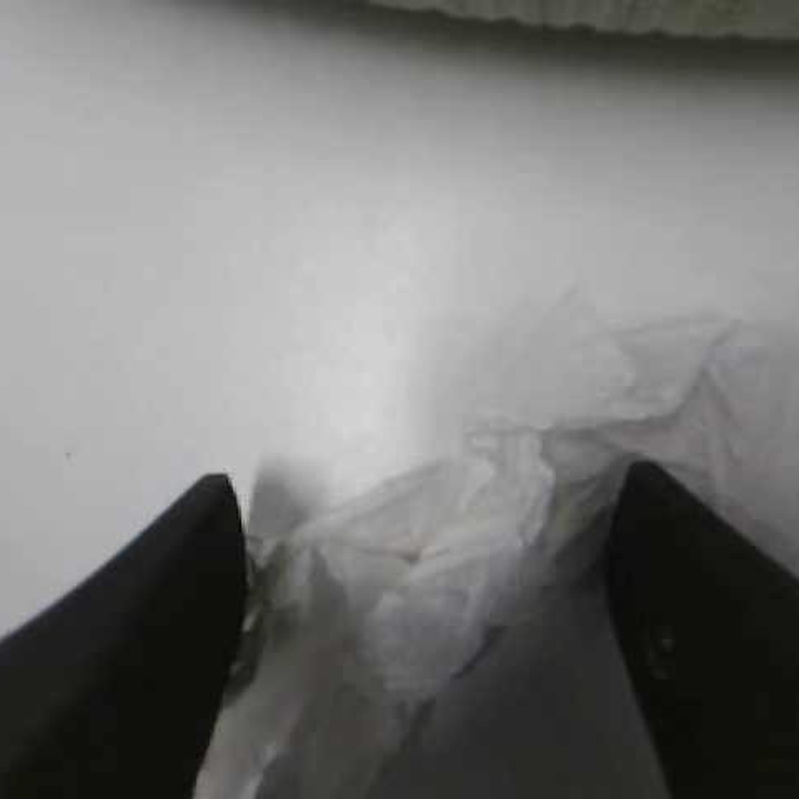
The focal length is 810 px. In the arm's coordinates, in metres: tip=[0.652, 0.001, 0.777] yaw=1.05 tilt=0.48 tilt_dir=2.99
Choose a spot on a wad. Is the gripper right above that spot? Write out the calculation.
Wad: pixel (470, 535)
Where the gripper would land: (431, 540)
Offset right in the picture ≈ 0.007 m
Offset up in the picture ≈ 0.003 m
Picture right, in the arm's axes = (cos(yaw), sin(yaw)) = (cos(1.05), sin(1.05)) = (0.498, 0.867)
Picture up, in the arm's axes = (-sin(yaw), cos(yaw)) = (-0.867, 0.498)
Move = offset right × picture right + offset up × picture up = 0.007 × (0.498, 0.867) + 0.003 × (-0.867, 0.498) = (0.001, 0.008) m
Goal = tip + move = (0.652, 0.001) + (0.001, 0.008) = (0.653, 0.009) m
Length of the move = √(0.001² + 0.008²) = 0.008 m
Lined up (within 0.02 m)? 0.008 < 0.02, so yes
